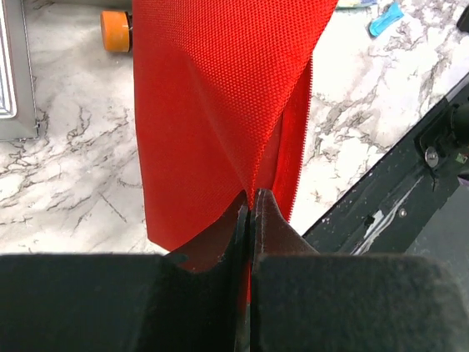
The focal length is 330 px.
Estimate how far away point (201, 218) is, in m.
0.175
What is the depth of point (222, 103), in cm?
12.5
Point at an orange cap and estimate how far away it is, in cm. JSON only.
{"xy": [113, 26], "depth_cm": 23.3}
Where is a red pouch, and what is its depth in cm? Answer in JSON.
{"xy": [227, 32], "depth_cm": 12.6}
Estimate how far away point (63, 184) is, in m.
0.244
